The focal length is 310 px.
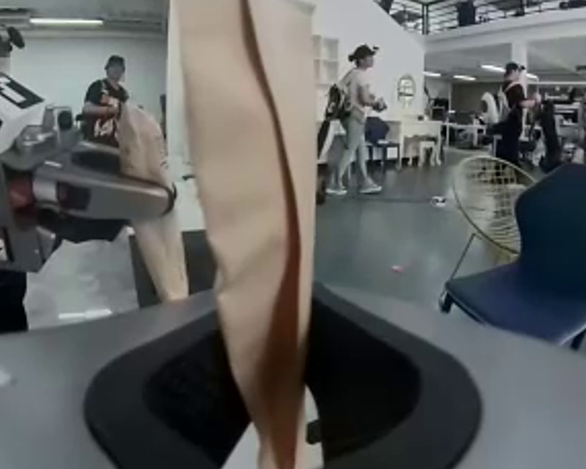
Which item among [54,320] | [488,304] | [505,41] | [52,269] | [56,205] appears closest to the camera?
[56,205]

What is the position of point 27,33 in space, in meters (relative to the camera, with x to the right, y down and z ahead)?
(-4.550, -2.941, 3.444)

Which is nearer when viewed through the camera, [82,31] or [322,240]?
[322,240]

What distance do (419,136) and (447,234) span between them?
2.740m

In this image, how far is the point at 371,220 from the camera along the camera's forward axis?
2.703m

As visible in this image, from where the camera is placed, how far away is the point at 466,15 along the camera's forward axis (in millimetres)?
4816

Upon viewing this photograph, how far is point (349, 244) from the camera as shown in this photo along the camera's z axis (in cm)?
226.9

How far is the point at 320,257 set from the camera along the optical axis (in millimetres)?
2104

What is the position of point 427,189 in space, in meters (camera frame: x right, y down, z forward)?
(1.630, -0.485, 3.567)

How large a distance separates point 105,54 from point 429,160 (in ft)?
19.404

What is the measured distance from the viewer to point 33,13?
3.203 m

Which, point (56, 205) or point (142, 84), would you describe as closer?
point (56, 205)

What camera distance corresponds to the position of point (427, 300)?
5.301ft

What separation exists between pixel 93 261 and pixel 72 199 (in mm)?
2595

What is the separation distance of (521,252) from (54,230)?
52.40 inches

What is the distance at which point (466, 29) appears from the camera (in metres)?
4.789

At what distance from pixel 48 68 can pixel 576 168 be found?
6420 millimetres

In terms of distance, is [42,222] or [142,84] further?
[142,84]

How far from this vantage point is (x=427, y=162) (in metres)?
4.885

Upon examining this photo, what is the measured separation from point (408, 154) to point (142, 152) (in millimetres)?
4970

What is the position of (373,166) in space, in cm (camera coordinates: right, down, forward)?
(126.0, -100.5, 460.9)

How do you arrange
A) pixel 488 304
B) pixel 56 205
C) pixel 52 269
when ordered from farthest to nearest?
pixel 52 269 → pixel 488 304 → pixel 56 205

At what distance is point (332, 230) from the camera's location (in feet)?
8.223
